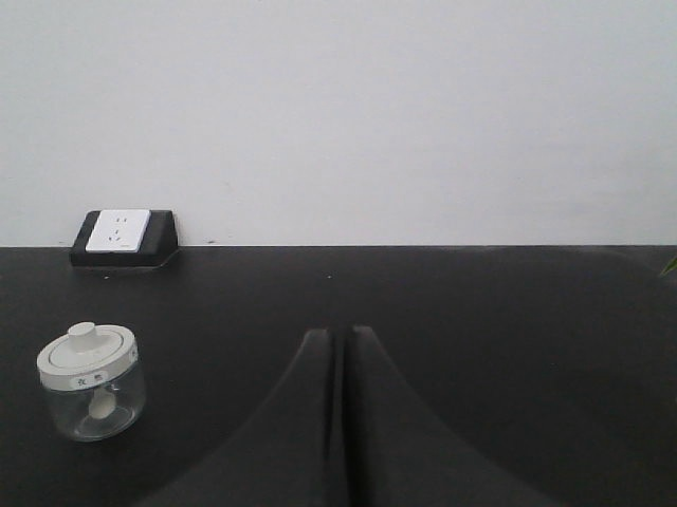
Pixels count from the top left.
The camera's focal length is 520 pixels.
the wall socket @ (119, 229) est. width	3.5 inches
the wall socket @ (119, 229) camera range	34.1 inches
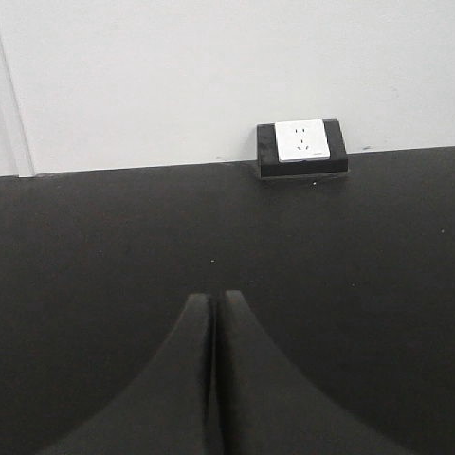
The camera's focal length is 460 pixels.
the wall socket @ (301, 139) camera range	31.5 inches
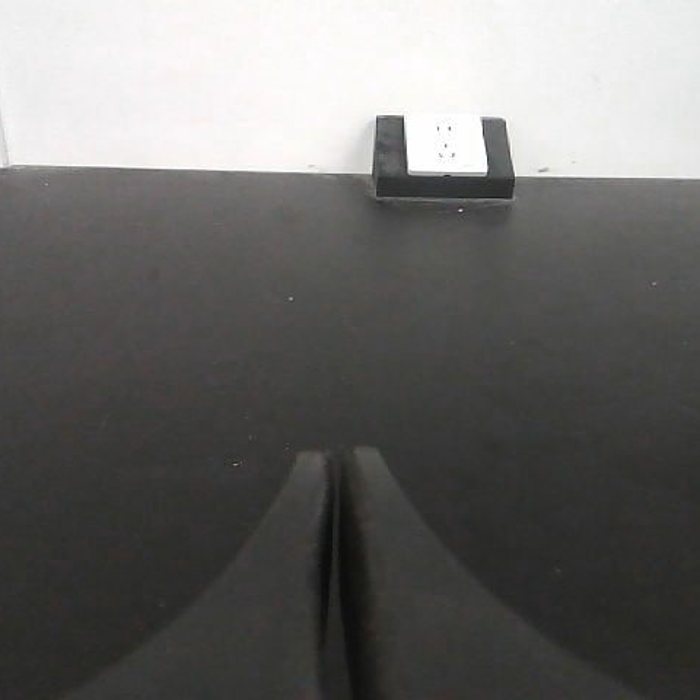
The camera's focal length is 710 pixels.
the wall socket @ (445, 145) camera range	30.7 inches
